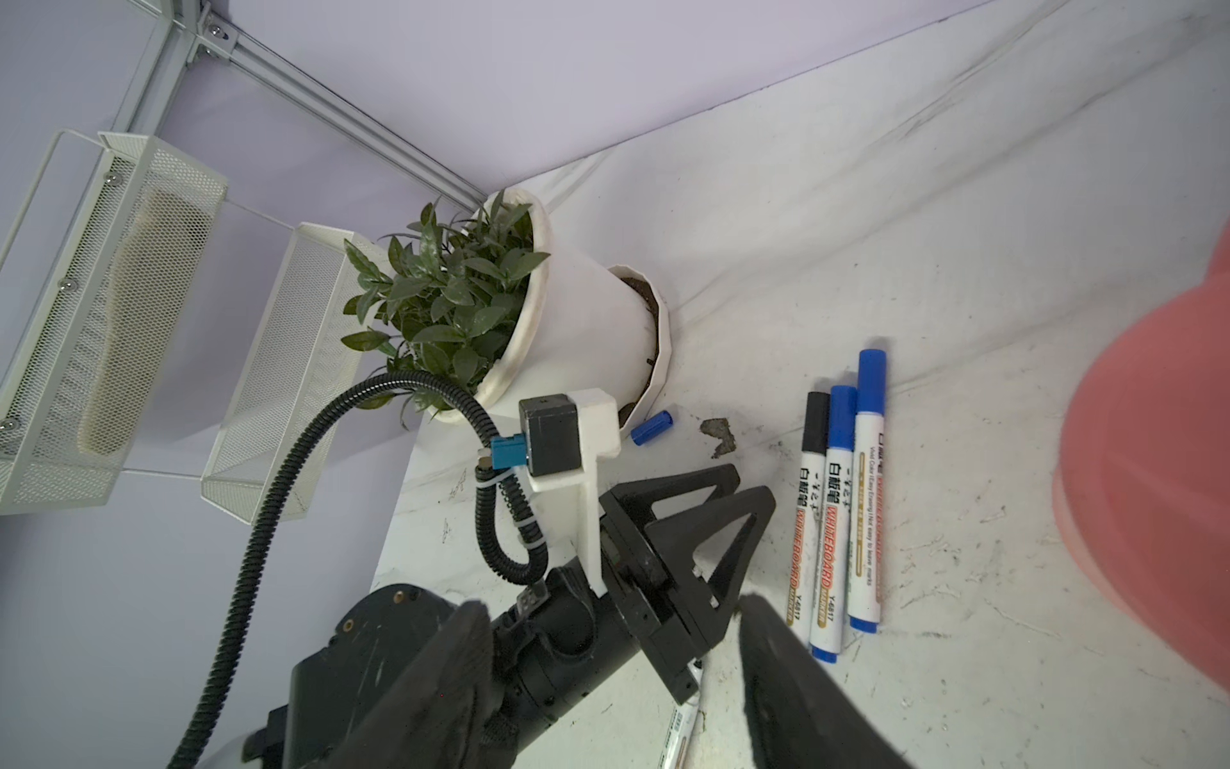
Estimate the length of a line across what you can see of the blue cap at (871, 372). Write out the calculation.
Physical size ≈ 3.3 cm
Edge pixels: (870, 411), (873, 349)
Size in the image = √((873 − 870)² + (411 − 349)²) = 62 px
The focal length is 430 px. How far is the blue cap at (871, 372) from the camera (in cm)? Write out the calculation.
Distance from the camera = focal length × physical size / size in the image = 430 × 3.3 / 62 = 22.9 cm
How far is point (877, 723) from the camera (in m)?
0.21
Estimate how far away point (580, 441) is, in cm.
20.0
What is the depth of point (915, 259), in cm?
24.8
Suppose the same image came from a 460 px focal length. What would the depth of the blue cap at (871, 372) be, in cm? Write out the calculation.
Distance from the camera = focal length × physical size / size in the image = 460 × 3.3 / 62 = 24.5 cm
